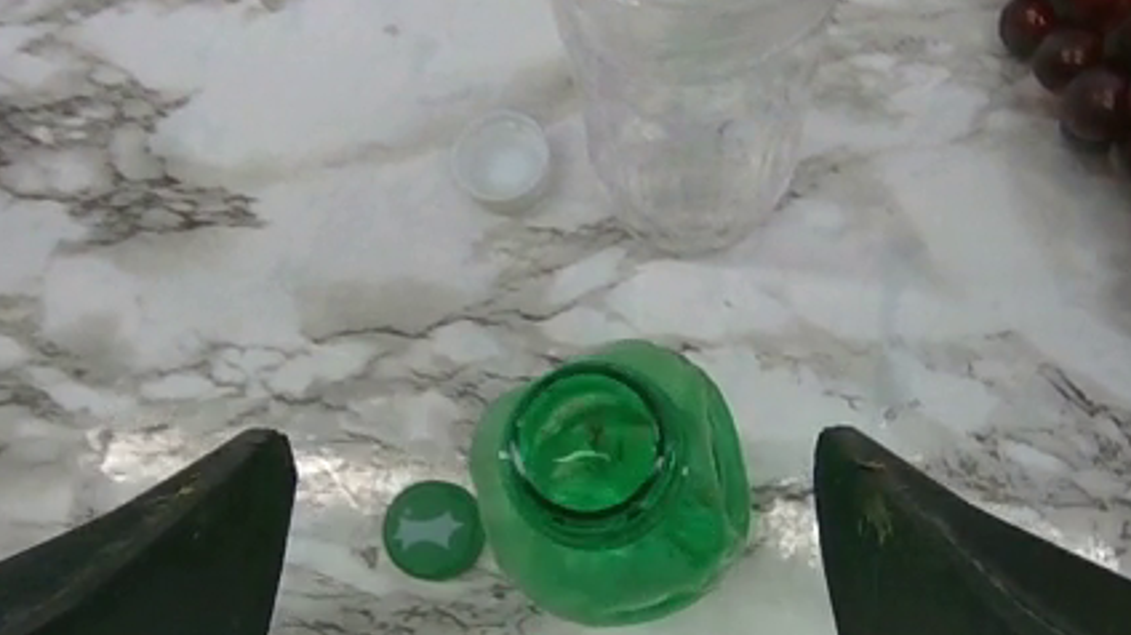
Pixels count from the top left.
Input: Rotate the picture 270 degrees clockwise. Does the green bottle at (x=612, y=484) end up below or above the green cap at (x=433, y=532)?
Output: above
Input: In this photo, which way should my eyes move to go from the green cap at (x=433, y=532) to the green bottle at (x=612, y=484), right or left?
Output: right
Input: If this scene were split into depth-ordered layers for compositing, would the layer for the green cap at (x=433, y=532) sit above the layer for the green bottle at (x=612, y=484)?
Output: no
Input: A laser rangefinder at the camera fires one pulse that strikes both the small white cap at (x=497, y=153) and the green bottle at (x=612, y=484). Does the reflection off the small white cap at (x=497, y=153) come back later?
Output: yes
